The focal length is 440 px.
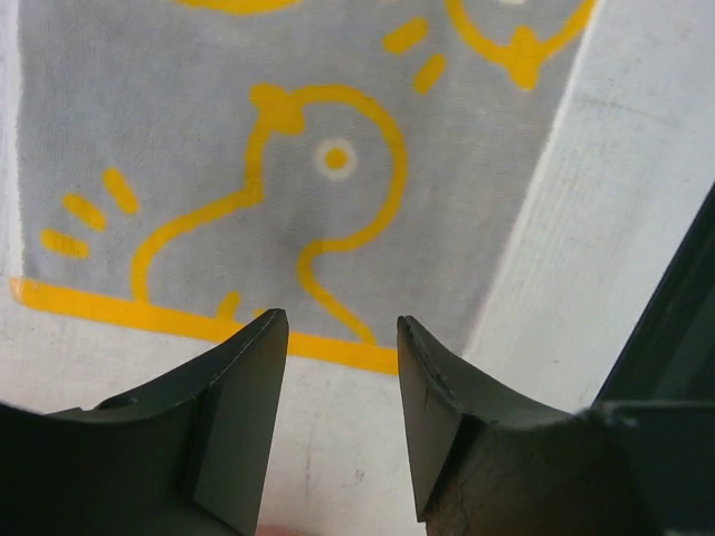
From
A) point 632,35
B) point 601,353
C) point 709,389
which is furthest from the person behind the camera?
point 709,389

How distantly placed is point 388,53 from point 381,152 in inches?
1.74

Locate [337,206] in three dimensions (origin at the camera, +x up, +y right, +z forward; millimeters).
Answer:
(34, -9, 220)

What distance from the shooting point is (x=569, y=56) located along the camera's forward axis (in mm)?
211

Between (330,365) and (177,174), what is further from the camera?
(330,365)

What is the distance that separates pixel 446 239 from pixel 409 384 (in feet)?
0.425

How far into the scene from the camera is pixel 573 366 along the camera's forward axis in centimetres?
27.6

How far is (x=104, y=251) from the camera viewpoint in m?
0.211

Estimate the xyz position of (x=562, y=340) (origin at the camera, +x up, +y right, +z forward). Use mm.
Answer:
(-41, 127, 268)

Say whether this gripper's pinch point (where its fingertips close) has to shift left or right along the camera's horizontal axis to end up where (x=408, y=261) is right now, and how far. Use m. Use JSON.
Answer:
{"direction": "right", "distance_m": 0.033}

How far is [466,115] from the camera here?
8.43 inches

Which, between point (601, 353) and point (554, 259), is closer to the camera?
point (554, 259)

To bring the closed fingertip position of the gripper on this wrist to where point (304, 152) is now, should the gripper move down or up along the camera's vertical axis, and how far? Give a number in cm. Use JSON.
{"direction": "up", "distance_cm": 7.5}

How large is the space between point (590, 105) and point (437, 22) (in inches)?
3.54

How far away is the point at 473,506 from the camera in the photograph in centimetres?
6.5

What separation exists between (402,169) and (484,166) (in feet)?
0.140

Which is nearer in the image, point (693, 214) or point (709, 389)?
point (693, 214)

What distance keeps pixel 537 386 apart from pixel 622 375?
59 mm

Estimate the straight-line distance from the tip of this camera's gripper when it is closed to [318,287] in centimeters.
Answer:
8.6

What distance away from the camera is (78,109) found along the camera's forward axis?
0.189 m

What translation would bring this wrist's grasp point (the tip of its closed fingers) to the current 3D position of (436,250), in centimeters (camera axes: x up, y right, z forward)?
(2.9, 4.8, 8.7)

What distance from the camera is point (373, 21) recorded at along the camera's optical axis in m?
0.194

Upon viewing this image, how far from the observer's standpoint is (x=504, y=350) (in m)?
0.264

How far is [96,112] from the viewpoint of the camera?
7.50 inches

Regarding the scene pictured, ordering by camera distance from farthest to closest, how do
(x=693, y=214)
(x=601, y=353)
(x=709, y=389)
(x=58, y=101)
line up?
(x=709, y=389)
(x=601, y=353)
(x=693, y=214)
(x=58, y=101)

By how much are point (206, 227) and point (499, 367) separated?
0.617ft

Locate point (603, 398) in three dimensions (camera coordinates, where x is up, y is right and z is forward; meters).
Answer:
(-0.083, 0.165, 0.288)
